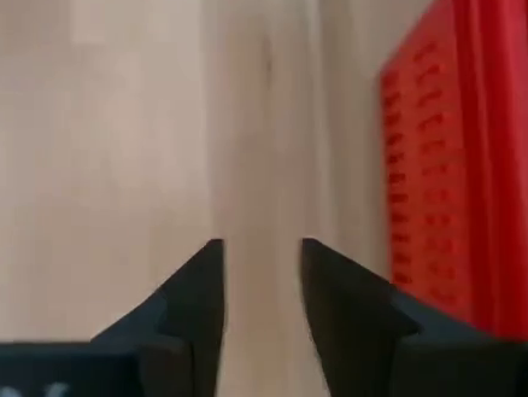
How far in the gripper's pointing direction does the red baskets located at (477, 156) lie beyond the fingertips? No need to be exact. To be level with the red baskets located at (477, 156), the gripper must still advance 3cm.
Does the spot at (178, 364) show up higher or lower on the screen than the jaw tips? The spot at (178, 364) is lower in the picture.
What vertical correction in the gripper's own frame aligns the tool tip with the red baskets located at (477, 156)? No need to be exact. The gripper's vertical error to the red baskets located at (477, 156), expressed in its own frame, is 2cm up.
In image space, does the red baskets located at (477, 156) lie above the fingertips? Yes.
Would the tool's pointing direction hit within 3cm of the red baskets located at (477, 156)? No.
